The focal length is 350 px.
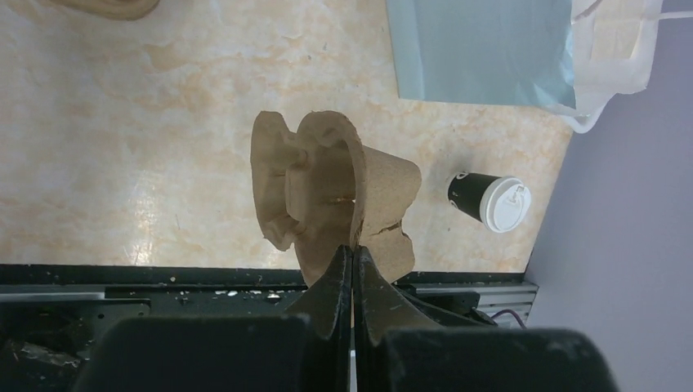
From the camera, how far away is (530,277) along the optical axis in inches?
34.29

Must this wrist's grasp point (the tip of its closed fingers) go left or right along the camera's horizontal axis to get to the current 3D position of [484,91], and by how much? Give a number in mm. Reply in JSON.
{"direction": "right", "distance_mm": 142}

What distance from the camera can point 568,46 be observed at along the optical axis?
0.28 m

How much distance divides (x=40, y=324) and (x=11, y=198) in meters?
0.13

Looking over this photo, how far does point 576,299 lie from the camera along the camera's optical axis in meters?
0.78

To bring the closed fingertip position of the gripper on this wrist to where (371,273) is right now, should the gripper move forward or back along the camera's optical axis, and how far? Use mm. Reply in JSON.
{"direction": "back", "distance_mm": 51}

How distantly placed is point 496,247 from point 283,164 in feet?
2.13

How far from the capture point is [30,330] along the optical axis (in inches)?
13.86

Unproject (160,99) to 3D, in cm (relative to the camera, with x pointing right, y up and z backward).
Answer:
(-21.0, 10.6, -38.4)

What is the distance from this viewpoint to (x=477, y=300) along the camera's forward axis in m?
0.75

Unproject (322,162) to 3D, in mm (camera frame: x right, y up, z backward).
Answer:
(-15, 17, -180)

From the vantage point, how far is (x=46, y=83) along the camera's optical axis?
0.34m

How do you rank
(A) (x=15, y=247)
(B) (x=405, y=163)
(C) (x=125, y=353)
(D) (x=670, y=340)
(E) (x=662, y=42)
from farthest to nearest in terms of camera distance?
(E) (x=662, y=42)
(D) (x=670, y=340)
(A) (x=15, y=247)
(B) (x=405, y=163)
(C) (x=125, y=353)

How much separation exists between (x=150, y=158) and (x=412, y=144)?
36.6 cm

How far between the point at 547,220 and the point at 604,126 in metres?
0.24

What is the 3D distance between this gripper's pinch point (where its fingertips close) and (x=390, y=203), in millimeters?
27

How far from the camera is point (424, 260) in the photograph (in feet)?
2.13

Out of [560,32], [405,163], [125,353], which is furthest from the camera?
[560,32]

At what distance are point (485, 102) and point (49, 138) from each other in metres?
0.45

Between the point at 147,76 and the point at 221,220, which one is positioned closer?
the point at 147,76

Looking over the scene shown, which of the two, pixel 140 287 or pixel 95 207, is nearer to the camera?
pixel 95 207

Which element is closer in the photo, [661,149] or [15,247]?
[15,247]

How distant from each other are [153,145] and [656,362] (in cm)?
91.0

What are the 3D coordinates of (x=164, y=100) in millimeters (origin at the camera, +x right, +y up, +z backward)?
(-207, 105, -386)

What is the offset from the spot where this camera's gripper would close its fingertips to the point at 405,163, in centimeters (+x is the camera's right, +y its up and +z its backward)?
(2.5, 3.5, -1.9)

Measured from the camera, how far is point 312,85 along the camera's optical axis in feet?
1.51

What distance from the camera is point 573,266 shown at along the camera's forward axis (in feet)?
2.61
